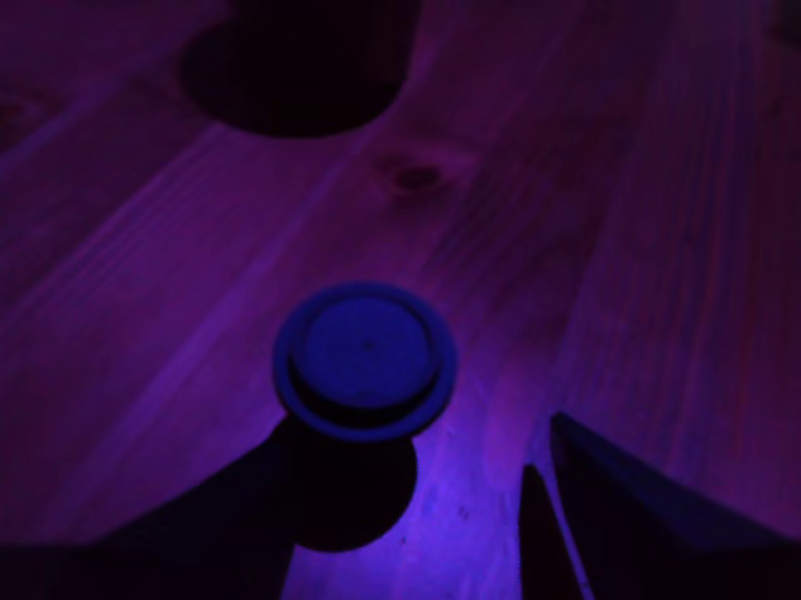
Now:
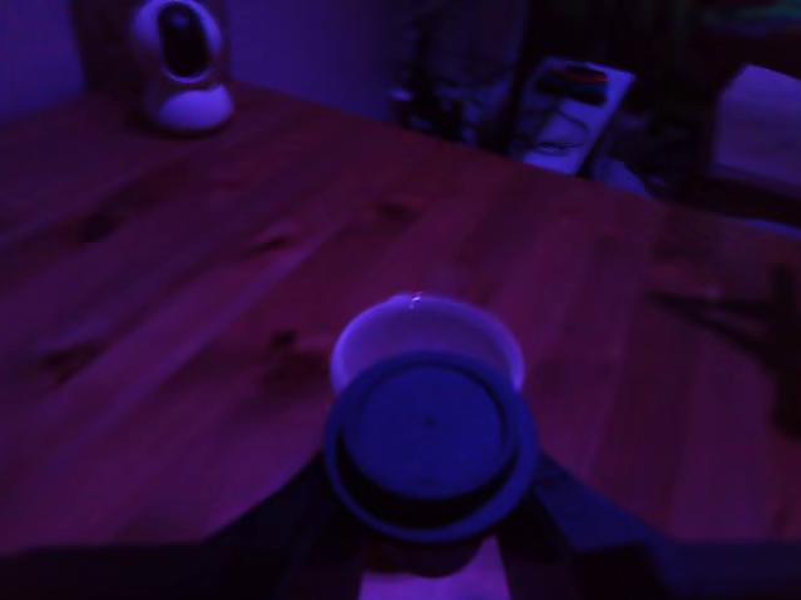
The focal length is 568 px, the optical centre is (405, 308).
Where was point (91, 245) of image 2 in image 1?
out of view
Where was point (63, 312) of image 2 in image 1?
out of view
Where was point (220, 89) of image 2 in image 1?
out of view
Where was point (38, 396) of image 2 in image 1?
out of view
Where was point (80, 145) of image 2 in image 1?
out of view
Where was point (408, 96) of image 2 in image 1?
out of view
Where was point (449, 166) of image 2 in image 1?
out of view
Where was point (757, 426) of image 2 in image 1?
[754, 33]
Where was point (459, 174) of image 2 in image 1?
out of view
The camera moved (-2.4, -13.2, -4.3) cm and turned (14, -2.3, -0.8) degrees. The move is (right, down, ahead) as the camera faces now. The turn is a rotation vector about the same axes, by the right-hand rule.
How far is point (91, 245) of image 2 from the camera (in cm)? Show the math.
Same point in image 1: out of view, so can't triangulate
Estimated depth ≈ 41.9 cm
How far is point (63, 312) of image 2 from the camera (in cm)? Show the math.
Same point in image 1: out of view, so can't triangulate
Estimated depth ≈ 36.5 cm
